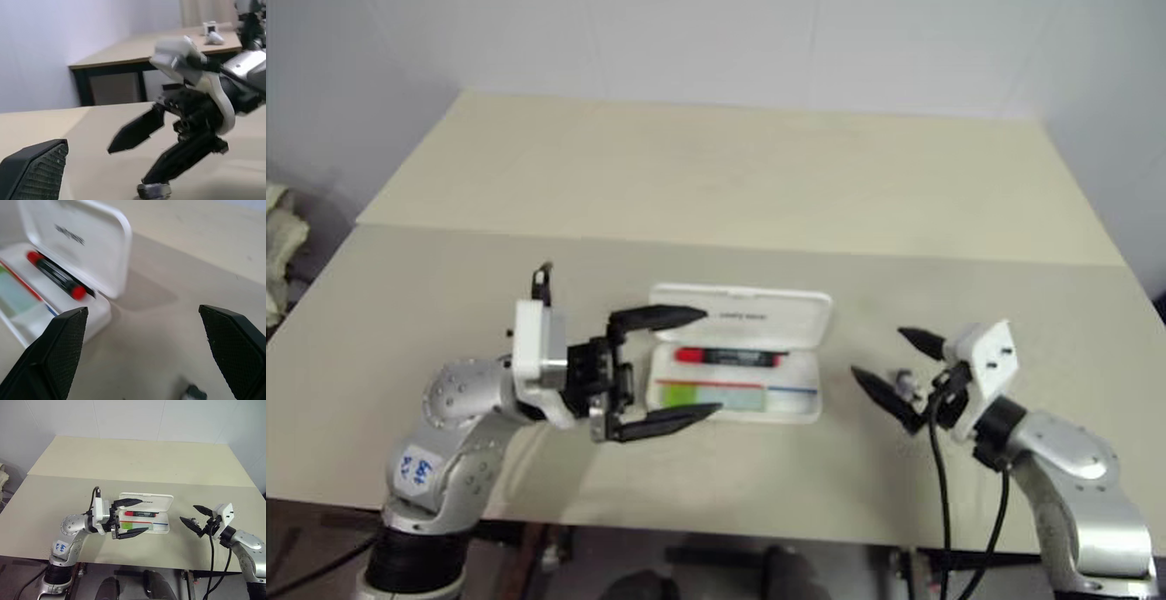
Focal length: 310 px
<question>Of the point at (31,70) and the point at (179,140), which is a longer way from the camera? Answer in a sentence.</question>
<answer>Checking the point at (31,70) against the point at (179,140), the farther from the camera turns out to be the point at (31,70).</answer>
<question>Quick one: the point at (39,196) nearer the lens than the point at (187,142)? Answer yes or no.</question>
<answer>yes</answer>
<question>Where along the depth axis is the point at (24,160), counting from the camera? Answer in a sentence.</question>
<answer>The point at (24,160) lies at roughly 76 mm from the camera.</answer>
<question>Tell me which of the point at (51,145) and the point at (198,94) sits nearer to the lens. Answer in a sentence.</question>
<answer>When the point at (51,145) and the point at (198,94) are compared by distance to the camera, the closer is the point at (51,145).</answer>
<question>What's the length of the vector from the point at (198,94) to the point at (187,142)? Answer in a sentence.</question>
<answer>Measured point to point, the point at (198,94) and the point at (187,142) are 49 mm apart.</answer>
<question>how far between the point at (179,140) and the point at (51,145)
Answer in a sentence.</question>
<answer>The distance from the point at (179,140) to the point at (51,145) is 247 mm.</answer>
